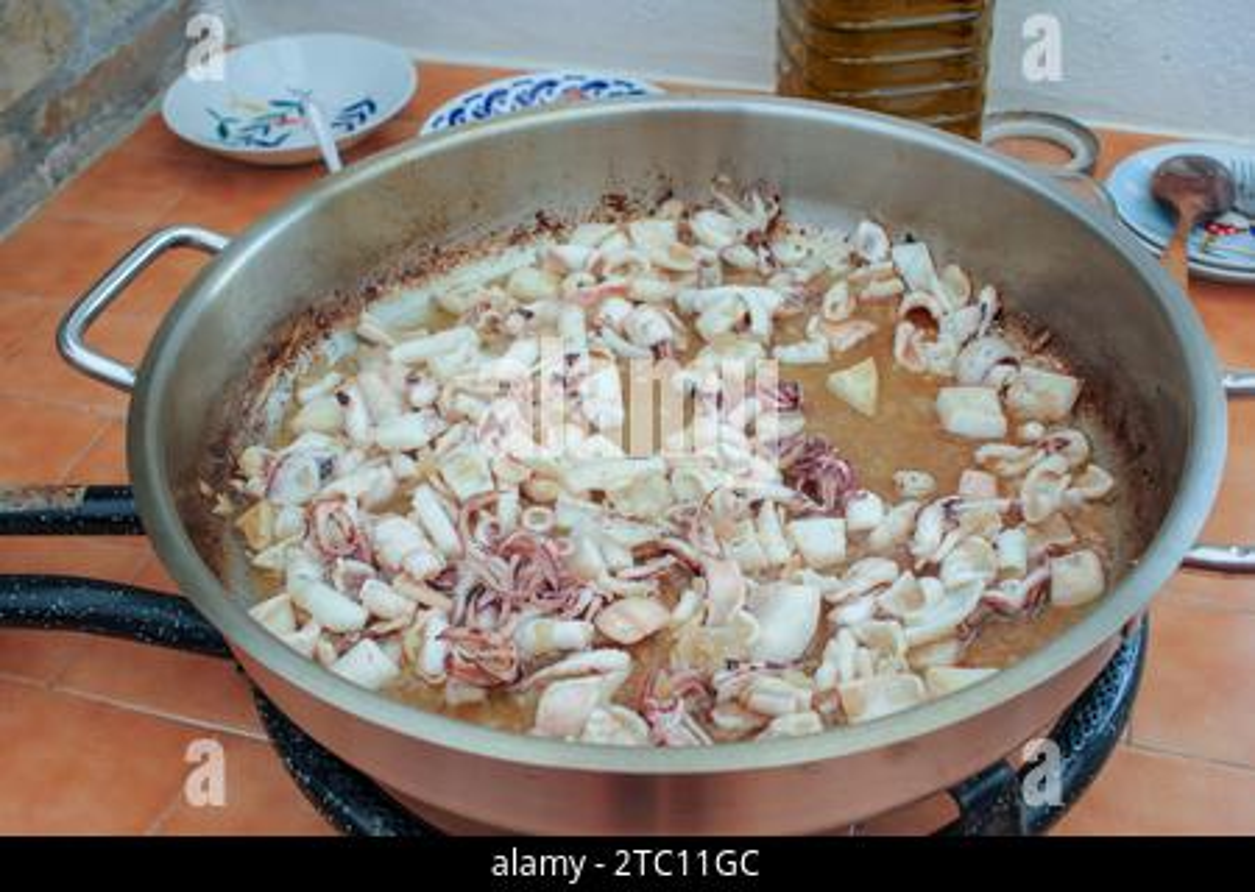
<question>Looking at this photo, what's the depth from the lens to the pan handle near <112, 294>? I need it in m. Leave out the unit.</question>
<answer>1.13</answer>
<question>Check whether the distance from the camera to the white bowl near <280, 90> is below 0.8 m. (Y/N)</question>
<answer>N.</answer>
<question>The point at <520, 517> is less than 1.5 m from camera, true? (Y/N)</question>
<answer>Y.</answer>
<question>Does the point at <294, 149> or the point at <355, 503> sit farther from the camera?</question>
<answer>point at <294, 149></answer>
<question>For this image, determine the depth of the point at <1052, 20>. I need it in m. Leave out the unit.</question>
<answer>1.48</answer>
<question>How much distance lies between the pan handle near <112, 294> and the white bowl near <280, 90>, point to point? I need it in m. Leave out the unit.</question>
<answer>0.50</answer>
